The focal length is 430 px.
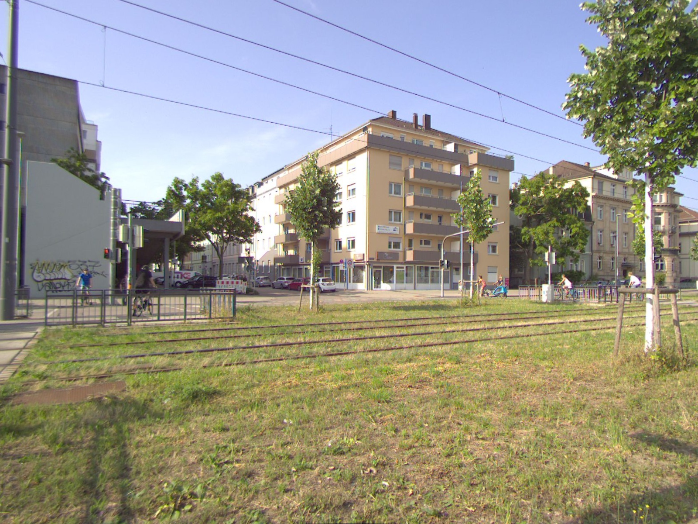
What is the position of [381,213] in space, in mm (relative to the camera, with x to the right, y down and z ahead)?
(3328, -4845, 44462)

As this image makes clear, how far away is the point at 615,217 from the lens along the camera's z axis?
67.9 m

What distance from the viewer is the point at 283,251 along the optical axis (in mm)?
58394

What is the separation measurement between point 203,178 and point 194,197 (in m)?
1.96

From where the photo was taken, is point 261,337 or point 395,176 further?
point 395,176

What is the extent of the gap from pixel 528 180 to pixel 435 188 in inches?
431

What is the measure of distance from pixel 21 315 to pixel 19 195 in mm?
17623

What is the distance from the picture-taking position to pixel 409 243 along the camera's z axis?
47.0 metres

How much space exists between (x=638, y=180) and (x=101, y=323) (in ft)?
39.7

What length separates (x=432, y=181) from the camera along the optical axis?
158 ft

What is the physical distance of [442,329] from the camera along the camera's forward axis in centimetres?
1122

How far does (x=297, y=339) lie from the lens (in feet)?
30.4

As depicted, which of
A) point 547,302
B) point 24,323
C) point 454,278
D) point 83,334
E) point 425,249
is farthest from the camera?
point 454,278

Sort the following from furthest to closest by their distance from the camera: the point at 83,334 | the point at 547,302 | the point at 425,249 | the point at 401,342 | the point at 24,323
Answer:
1. the point at 425,249
2. the point at 547,302
3. the point at 24,323
4. the point at 83,334
5. the point at 401,342

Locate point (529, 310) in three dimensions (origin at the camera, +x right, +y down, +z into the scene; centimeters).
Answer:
(743, 191, 1763)

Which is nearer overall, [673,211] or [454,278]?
[454,278]

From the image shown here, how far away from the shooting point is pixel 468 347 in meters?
8.63

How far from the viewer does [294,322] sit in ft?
40.8

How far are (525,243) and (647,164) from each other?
182ft

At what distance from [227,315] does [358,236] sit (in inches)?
1270

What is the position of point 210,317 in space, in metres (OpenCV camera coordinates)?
(-4.13, 1.58, 12.77)

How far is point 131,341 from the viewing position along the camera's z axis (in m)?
8.95

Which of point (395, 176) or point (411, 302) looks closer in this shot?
point (411, 302)
